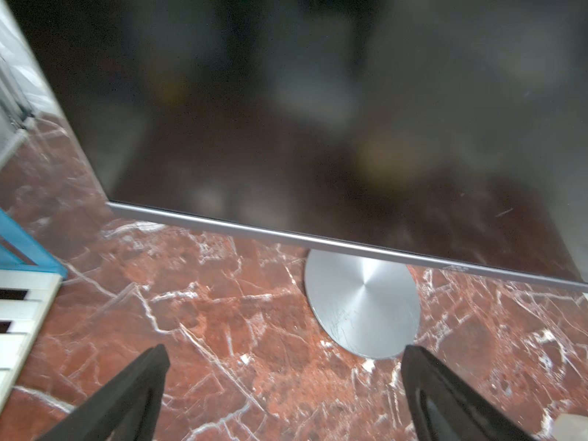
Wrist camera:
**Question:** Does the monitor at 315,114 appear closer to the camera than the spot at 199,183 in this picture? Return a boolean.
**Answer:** true

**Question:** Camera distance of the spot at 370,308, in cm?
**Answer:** around 38.4 cm

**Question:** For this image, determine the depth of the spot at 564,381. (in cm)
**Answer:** around 43.5 cm

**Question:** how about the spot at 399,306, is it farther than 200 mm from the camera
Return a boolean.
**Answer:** true

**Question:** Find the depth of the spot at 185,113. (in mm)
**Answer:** around 104 mm

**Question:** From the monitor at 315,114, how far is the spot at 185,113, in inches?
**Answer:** around 2.2 in

